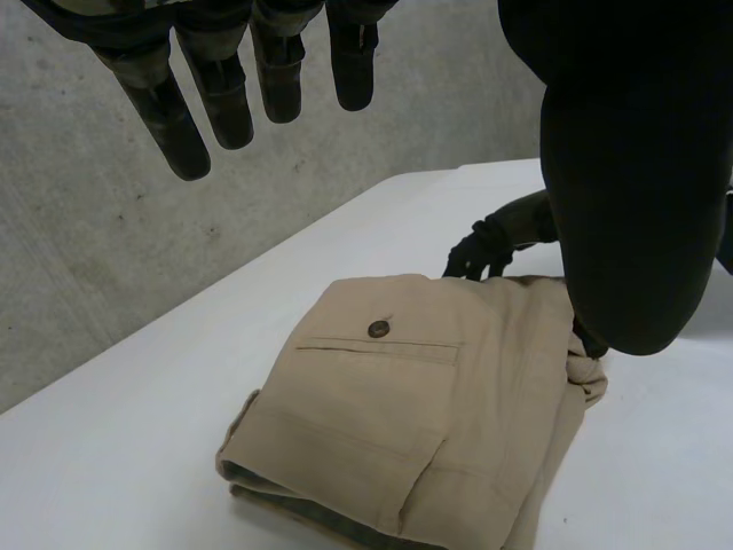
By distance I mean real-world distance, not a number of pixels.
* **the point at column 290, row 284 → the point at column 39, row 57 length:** 41.1 centimeters
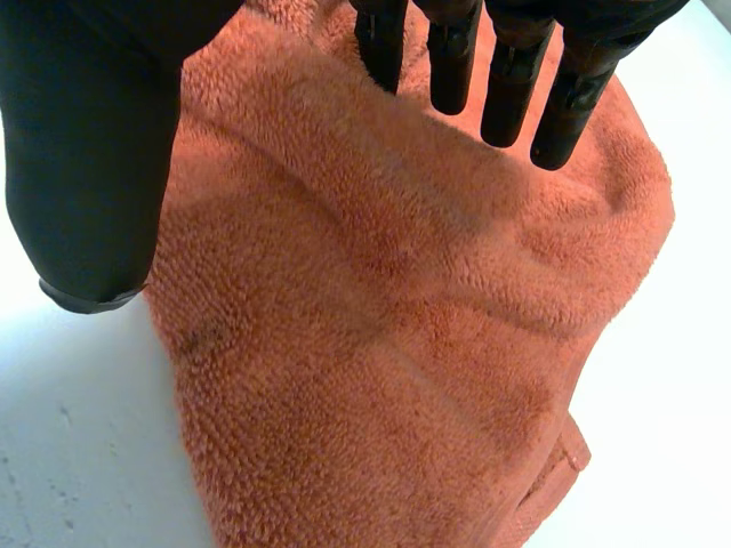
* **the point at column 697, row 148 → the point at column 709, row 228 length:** 9.1 centimeters
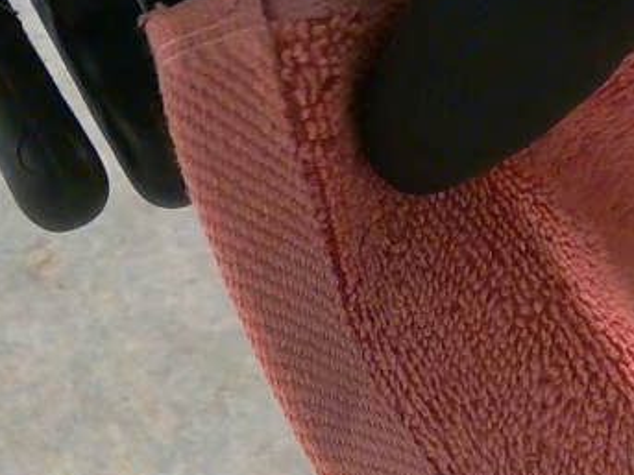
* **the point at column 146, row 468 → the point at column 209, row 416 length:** 7.6 centimeters
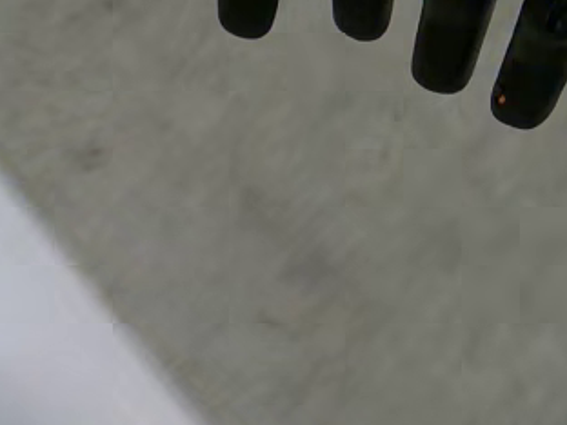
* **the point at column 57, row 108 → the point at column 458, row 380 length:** 39.3 centimeters
